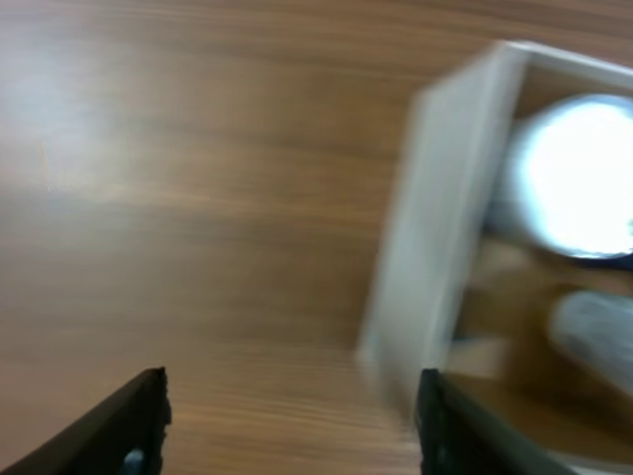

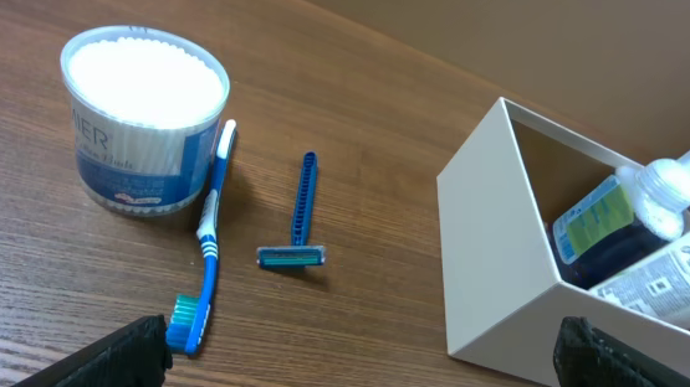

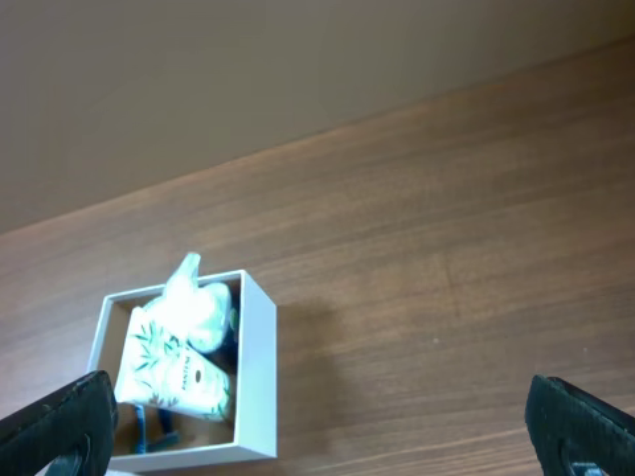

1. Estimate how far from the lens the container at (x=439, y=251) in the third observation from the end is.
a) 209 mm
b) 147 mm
a)
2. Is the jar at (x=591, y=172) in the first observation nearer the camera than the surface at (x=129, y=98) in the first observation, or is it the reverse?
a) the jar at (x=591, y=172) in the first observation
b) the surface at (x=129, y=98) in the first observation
a)
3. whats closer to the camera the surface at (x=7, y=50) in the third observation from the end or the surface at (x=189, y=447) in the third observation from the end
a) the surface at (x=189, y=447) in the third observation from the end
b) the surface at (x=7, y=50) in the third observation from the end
b)
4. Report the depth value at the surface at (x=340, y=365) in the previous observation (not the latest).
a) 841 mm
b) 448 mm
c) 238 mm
c)
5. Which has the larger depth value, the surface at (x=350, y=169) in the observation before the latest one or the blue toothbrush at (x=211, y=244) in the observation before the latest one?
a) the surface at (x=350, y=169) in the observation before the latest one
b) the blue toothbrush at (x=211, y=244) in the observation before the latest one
a)
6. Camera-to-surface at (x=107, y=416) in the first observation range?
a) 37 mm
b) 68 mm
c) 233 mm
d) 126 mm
b)
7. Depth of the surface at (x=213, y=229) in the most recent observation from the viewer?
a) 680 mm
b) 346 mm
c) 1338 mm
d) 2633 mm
a)
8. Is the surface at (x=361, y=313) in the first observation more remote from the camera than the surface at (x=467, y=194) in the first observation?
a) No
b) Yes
b)
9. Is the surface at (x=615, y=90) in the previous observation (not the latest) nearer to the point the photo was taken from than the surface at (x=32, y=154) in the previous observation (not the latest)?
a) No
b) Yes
a)
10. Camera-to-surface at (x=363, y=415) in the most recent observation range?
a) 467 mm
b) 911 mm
a)
